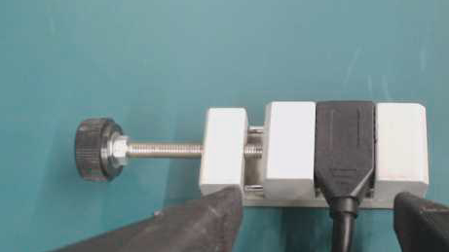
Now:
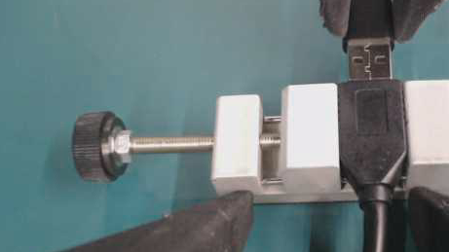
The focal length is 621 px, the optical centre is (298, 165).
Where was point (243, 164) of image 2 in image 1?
[227, 173]
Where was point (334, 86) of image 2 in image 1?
[313, 104]
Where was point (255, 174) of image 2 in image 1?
[238, 182]
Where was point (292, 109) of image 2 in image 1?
[274, 124]
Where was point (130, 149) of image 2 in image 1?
[127, 153]
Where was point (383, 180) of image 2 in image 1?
[351, 193]
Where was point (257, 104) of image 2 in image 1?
[243, 117]
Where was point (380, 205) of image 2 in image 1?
[347, 216]
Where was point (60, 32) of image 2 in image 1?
[61, 39]
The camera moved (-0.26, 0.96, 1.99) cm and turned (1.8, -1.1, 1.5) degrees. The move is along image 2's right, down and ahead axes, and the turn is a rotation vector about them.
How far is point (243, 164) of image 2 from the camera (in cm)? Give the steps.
Match in image 1: (227, 173)
Lens distortion: small
Corrected for the turn = (227, 173) rotated by (-1.8, 1.1, -1.5) degrees = (239, 194)
Shift in y = 194 - 164 = 30 px
Pixels from centre = 194 - 165 = 29 px
Depth = (focal length * move down - pixels from centre * move ahead) / shift = (621 * 0.96 - 29 * 1.99) / 30 = (596.16 - 57.71) / 30 = 538.45 / 30 = 17.9 cm
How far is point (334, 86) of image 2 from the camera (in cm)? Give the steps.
Match in image 1: (313, 104)
Lens distortion: small
Corrected for the turn = (313, 104) rotated by (-1.8, 1.1, -1.5) degrees = (324, 123)
Shift in y = 123 - 86 = 37 px
Pixels from centre = 123 - 165 = -42 px
Depth = (focal length * move down - pixels from centre * move ahead) / shift = (621 * 0.96 - (-42) * 1.99) / 37 = (596.16 - (-83.58)) / 37 = 679.74 / 37 = 18.4 cm
